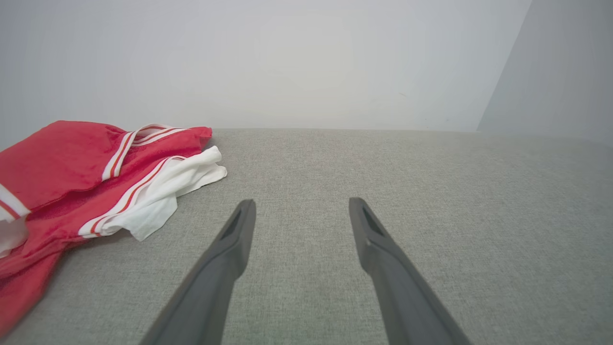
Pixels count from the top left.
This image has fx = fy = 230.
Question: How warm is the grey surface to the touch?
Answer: Can't tell from a photo.

Question: Depth ordering question: point x=271, y=282 in front of point x=286, y=107 relative to the camera? Reply YES or NO.
Answer: YES

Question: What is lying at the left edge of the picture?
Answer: It is a crumpled red and white piece of fabric with striped trim, possibly a garment.

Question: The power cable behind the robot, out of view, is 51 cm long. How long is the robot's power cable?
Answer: The power cable is 51 cm long.

Question: In this picture, how far from the camera is the jersey at x=62, y=163 (mm)?
Answer: 226

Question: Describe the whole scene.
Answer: A crumpled red and white piece of fabric with stripes lies on a wide grey surface, at the left. Two dark gripper fingers reach in from the bottom, with empty surface between them. Plain pale walls stand behind.

